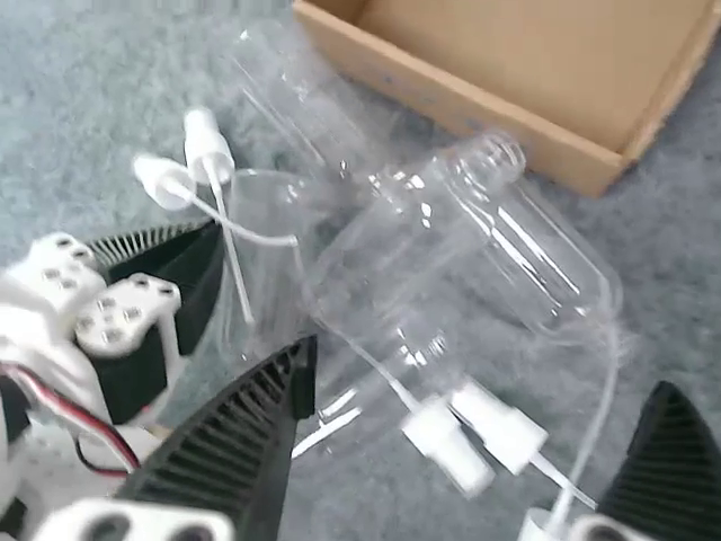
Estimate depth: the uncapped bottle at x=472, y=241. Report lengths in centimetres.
24.3 centimetres.
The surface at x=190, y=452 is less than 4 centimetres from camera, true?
No.
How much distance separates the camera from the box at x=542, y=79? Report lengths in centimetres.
24.7 centimetres.
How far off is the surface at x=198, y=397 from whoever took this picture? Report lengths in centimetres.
27.5 centimetres.
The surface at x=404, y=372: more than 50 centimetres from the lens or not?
No.
